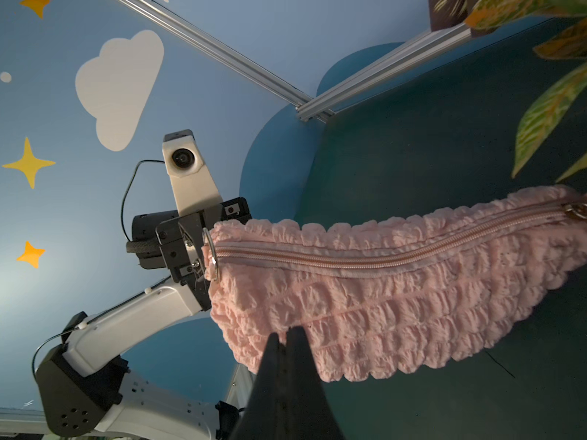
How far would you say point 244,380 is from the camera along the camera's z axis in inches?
31.25

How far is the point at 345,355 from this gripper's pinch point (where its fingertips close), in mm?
113

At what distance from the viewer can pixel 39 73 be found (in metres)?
0.516

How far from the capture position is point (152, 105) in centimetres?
62.2

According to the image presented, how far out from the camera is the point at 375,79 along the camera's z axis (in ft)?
1.643

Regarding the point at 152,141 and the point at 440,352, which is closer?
the point at 440,352

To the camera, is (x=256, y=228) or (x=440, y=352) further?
(x=440, y=352)

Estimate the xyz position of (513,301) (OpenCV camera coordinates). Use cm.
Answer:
(17.2, 6.0, 21.3)

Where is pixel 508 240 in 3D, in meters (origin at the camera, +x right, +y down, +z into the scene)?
(0.160, 0.014, 0.200)

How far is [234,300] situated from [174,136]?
6.82 inches

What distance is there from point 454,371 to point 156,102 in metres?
0.783

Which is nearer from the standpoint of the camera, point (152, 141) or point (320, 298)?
point (320, 298)

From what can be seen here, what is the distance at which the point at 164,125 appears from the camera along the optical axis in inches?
25.23

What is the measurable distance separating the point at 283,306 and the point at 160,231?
0.154m

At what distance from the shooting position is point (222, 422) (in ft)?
1.596

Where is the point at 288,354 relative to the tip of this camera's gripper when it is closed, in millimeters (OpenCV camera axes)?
(6, -8, -19)

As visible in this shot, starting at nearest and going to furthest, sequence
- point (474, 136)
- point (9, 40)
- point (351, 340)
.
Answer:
point (351, 340) → point (474, 136) → point (9, 40)

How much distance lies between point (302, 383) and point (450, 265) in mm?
170

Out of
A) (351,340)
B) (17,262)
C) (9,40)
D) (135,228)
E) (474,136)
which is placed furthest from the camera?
(17,262)

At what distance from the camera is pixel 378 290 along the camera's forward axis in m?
0.187

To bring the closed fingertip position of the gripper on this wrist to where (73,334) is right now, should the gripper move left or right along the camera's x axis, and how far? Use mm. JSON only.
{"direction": "left", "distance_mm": 290}

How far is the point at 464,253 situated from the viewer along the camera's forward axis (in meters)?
0.197

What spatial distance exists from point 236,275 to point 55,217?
70.4 cm

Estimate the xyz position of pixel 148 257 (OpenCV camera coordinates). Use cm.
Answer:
(-17.7, 4.3, 28.9)

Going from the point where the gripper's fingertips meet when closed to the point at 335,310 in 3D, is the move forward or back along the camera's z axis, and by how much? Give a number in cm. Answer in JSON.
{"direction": "forward", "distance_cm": 8.7}

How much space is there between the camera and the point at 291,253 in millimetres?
174

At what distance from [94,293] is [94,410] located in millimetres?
426
